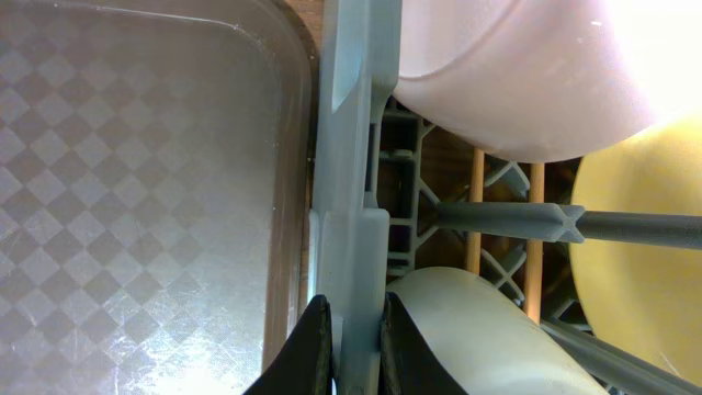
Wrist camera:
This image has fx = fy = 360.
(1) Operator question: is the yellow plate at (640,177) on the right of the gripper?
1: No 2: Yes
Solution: 2: Yes
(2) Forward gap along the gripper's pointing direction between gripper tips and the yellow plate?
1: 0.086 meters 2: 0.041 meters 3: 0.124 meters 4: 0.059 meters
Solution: 1: 0.086 meters
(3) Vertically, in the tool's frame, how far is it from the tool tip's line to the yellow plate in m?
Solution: 0.009 meters up
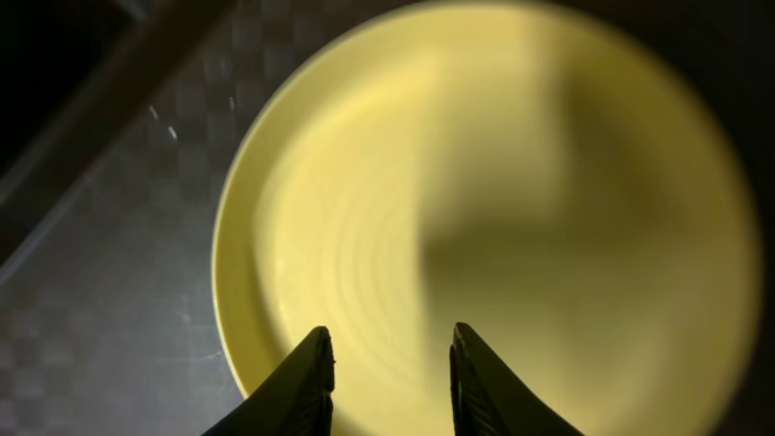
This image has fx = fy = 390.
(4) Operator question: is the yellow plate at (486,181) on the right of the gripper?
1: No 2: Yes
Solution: 2: Yes
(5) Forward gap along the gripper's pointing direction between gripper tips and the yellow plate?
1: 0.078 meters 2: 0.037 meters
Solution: 1: 0.078 meters
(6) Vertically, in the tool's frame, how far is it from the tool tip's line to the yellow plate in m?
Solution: 0.018 meters up
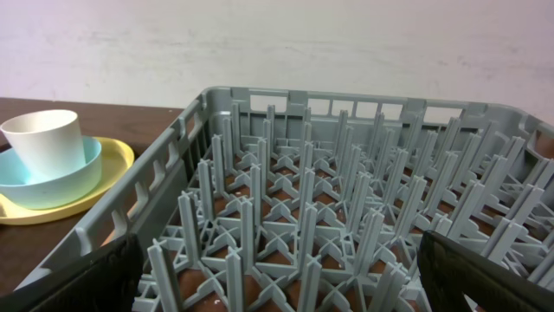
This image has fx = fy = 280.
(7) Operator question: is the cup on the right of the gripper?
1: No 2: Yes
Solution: 1: No
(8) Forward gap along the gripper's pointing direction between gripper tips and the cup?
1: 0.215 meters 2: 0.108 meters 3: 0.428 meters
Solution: 1: 0.215 meters
